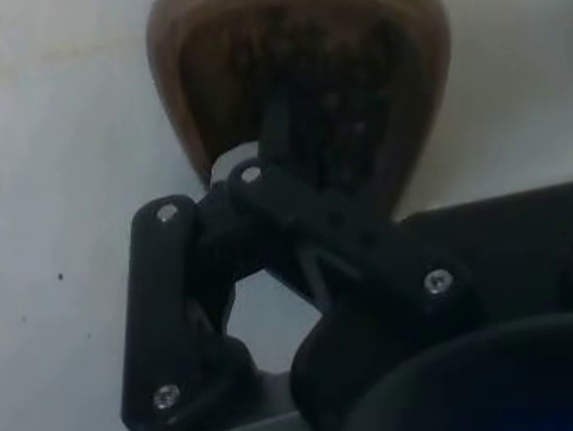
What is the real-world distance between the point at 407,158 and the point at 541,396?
174mm

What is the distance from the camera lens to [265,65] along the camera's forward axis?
0.27m

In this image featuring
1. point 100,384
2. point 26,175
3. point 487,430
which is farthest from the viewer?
point 100,384

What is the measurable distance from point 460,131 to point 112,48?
0.323 ft

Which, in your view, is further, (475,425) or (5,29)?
(5,29)

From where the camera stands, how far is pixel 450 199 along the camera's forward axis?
301 mm

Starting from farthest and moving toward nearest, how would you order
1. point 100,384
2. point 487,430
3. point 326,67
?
1. point 100,384
2. point 326,67
3. point 487,430

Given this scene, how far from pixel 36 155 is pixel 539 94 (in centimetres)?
14.4

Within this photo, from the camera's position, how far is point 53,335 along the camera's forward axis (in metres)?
0.34

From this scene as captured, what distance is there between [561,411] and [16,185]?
0.754 feet

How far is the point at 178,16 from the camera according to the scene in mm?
261

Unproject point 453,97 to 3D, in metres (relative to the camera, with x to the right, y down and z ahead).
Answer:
(0.046, -0.033, 0.282)

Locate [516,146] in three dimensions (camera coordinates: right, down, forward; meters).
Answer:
(0.065, -0.019, 0.289)

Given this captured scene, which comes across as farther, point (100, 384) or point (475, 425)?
point (100, 384)

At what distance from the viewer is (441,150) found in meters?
0.29

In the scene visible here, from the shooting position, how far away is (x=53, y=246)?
1.056 ft

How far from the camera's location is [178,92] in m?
0.27

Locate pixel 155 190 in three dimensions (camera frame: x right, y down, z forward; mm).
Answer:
(-39, -7, 307)

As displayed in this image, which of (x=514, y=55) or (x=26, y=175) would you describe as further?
(x=26, y=175)

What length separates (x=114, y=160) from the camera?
0.30 m

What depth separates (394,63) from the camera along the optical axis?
0.26 metres

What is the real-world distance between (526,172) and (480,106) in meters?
0.03

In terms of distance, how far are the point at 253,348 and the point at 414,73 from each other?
11.9cm
